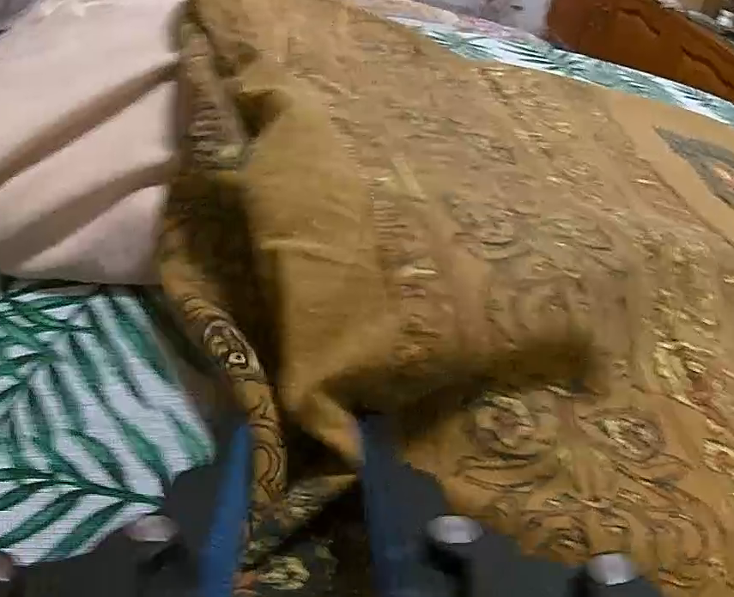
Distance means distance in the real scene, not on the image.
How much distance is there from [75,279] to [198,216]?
0.164 feet

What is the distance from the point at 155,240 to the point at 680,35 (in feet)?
6.081

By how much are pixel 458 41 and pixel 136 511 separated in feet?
1.129

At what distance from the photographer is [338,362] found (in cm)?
10.8

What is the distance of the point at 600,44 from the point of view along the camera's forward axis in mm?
1766

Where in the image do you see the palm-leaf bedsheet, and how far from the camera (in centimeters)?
[15, 411], 11.9 centimeters

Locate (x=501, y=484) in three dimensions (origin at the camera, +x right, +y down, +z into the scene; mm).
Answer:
(31, 41, 111)

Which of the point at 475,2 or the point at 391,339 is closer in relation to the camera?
the point at 391,339

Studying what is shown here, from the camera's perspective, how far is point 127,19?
0.196m

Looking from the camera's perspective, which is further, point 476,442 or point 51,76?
point 51,76

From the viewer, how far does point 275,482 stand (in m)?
0.107

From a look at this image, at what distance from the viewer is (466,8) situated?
193.3 cm

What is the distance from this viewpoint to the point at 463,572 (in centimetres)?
6.8

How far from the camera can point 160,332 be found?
146 millimetres

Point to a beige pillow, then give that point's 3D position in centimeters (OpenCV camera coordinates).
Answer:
(42, 152), at (-10.5, -4.9, 14.7)

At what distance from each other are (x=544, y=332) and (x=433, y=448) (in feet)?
0.123

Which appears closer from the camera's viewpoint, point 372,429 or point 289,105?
point 372,429

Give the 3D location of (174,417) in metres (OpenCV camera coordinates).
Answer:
(-0.049, 0.031, 0.128)

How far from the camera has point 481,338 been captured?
0.376ft
